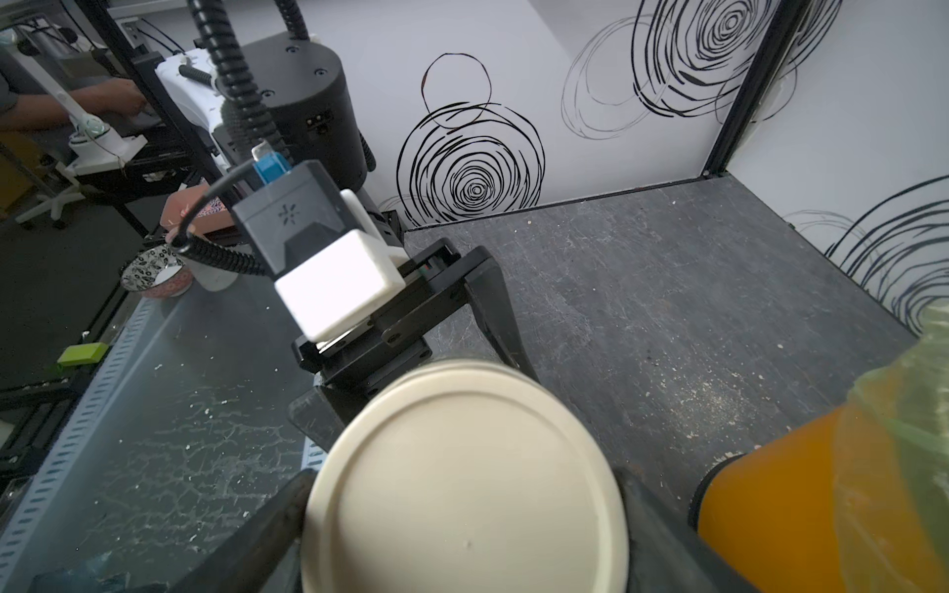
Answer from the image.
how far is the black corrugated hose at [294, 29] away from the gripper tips 21.4 centimetres
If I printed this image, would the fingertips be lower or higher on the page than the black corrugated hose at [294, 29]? lower
